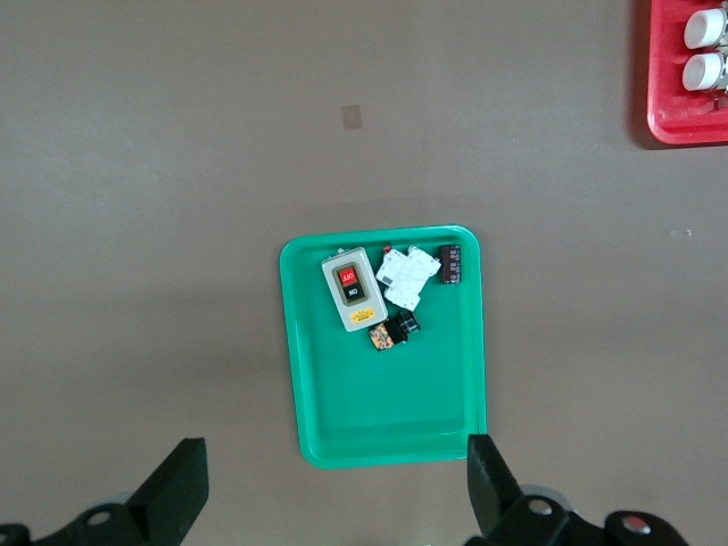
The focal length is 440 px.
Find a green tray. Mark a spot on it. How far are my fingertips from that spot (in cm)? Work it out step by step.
Where the fingertips would meet: at (339, 444), depth ≈ 16.4 cm
Green tray: at (405, 403), depth ≈ 63.8 cm
Forward = object depth - fingertip depth = 63.8 - 16.4 = 47.4 cm
Right of the fingertips ≈ 6.5 cm
Down from the fingertips ≈ 11.9 cm
Distance = sqrt(forward^2 + right^2 + down^2) = sqrt(47.4^2 + 6.5^2 + 11.9^2) = 49.3 cm
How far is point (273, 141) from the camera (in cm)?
58.0
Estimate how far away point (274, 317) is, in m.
0.620
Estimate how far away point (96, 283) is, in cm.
61.1
